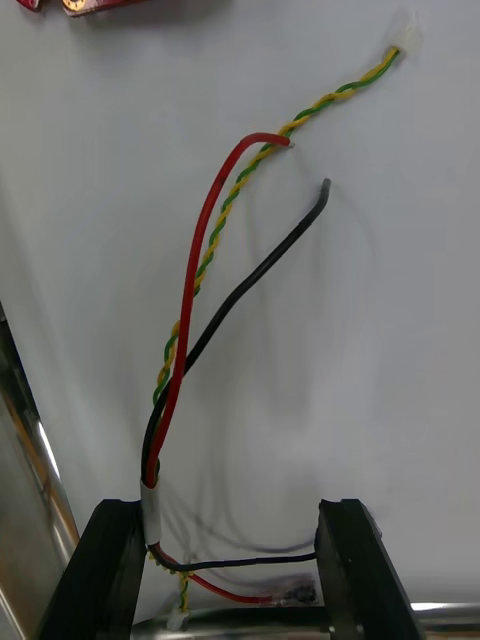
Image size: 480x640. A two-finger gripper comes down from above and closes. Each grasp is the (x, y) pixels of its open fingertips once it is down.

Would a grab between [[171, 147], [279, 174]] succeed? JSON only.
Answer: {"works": false, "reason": "misses"}

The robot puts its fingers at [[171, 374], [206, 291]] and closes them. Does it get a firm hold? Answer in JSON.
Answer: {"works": false, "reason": "finger_hits_object"}

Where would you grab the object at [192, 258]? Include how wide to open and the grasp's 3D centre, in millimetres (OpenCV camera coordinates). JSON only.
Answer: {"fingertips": [[140, 323], [236, 346]], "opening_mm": 27, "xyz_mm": [-12, 4, 107]}

